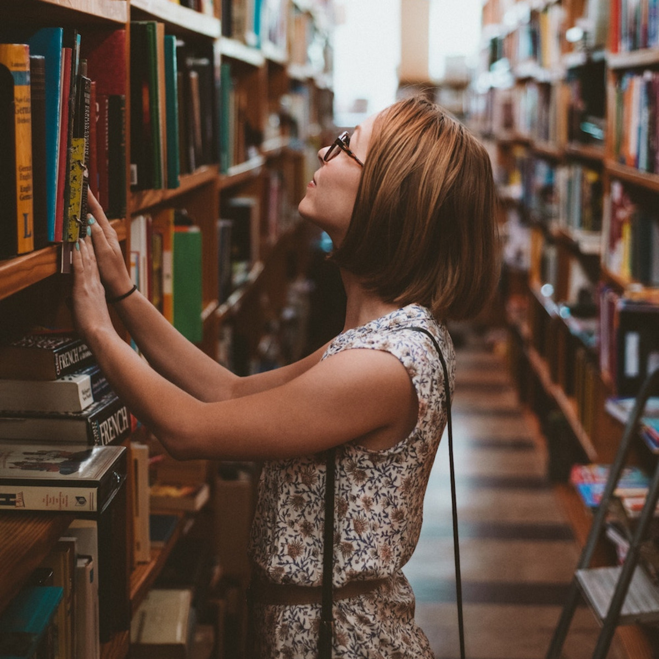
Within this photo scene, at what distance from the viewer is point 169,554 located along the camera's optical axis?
7.72ft

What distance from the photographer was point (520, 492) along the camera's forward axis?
13.1 ft

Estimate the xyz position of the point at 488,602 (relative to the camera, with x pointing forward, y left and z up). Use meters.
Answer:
(3.00, -0.56, -0.96)

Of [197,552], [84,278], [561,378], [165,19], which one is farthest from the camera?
[561,378]

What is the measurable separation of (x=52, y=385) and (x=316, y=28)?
5686mm

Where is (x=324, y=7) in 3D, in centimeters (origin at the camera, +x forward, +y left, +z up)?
(708, 4, 267)

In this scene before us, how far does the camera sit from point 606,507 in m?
2.24

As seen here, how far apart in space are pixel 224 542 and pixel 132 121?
152 centimetres

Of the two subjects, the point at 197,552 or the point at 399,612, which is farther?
the point at 197,552

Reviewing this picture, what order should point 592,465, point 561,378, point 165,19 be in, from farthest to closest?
point 561,378 > point 592,465 > point 165,19

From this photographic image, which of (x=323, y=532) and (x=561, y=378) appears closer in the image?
(x=323, y=532)

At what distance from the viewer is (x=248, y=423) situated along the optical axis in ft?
3.60

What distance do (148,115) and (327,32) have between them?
6408 mm

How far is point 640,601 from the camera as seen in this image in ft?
6.63

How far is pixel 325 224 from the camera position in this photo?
1.31m

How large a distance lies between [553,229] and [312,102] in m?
3.04

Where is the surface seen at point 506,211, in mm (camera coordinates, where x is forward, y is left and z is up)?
(7125, -1477, 987)

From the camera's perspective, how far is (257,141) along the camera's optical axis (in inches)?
136

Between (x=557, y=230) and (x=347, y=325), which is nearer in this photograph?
(x=347, y=325)

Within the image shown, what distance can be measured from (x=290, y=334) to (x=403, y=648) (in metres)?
3.67

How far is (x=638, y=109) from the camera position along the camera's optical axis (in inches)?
107

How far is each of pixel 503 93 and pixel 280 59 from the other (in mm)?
2848

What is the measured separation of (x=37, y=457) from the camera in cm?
118
